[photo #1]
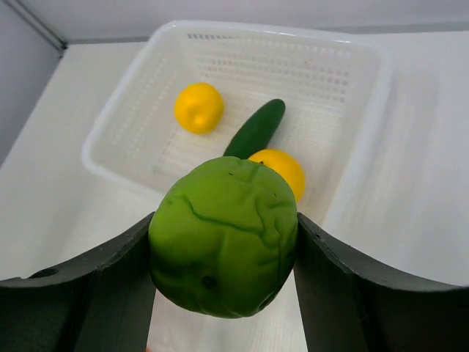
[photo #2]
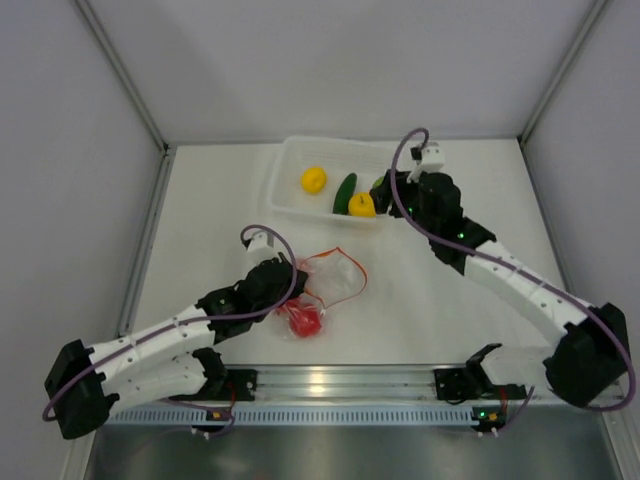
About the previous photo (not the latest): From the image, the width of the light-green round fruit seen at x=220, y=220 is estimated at 0.059 m.
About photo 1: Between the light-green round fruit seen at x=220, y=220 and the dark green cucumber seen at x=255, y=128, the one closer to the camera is the light-green round fruit.
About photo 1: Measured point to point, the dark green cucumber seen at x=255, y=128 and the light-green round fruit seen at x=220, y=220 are 0.288 m apart.
